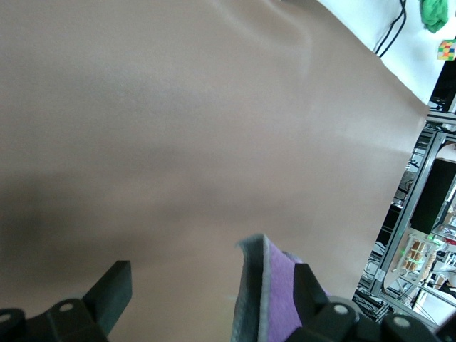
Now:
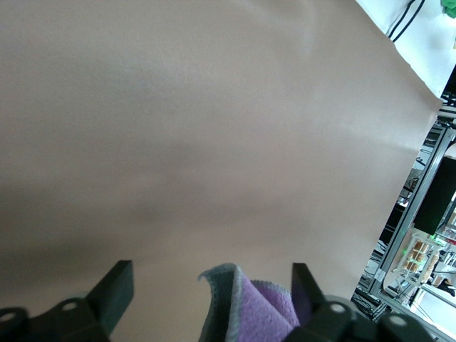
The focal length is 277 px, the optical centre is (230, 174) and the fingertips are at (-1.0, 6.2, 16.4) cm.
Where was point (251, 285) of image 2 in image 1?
[278, 250]
